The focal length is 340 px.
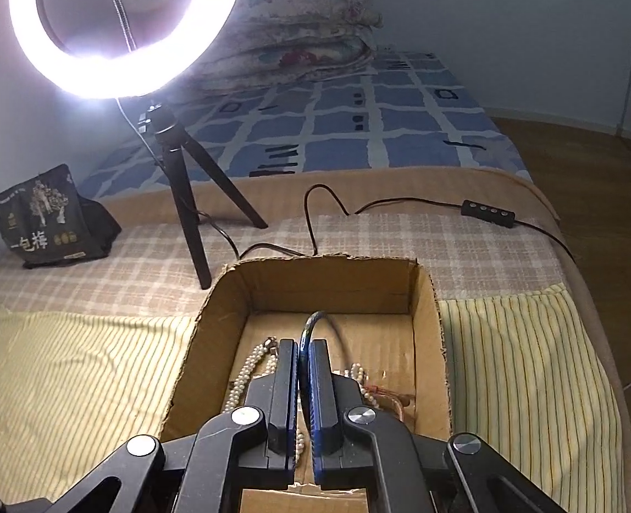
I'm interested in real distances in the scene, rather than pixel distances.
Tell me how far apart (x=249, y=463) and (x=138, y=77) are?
12.72 inches

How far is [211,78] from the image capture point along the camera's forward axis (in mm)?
950

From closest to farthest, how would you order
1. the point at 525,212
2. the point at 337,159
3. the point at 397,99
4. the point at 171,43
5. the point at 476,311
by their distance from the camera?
1. the point at 171,43
2. the point at 476,311
3. the point at 525,212
4. the point at 337,159
5. the point at 397,99

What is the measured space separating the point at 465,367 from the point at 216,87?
3.488ft

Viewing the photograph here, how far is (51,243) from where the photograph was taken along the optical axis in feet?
1.35

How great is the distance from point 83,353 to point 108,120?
808 mm

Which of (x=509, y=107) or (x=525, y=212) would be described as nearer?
(x=525, y=212)

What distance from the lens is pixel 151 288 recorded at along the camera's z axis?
37.0 cm

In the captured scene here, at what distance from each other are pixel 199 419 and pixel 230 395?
3.6 cm

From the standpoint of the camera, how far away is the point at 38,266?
0.45 metres

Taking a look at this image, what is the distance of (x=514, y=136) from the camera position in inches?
48.09

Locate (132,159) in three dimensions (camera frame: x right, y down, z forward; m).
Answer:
(-0.451, -0.242, 0.726)

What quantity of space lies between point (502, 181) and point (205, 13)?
0.43m

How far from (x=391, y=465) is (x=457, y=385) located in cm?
21.0

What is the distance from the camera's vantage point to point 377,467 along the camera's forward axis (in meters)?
0.06

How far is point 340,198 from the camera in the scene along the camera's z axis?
17.43 inches

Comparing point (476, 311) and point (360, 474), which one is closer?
point (360, 474)

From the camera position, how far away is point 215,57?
0.90 metres

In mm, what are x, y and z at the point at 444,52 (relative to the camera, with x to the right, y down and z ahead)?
(576, -895, 1214)

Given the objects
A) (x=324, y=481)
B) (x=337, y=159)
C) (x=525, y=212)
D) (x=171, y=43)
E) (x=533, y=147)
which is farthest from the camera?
(x=533, y=147)

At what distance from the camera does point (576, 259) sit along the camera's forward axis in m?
0.72

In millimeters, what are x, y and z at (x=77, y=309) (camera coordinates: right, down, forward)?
(-310, 69, 359)

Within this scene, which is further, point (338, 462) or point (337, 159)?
point (337, 159)
